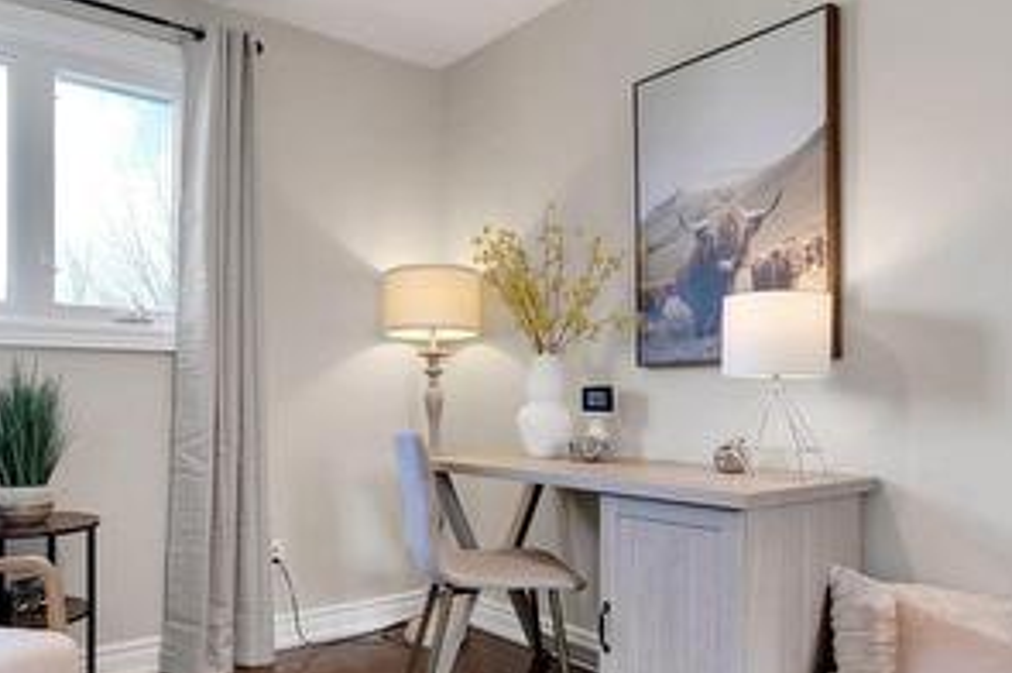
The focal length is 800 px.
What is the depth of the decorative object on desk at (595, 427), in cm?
288.7
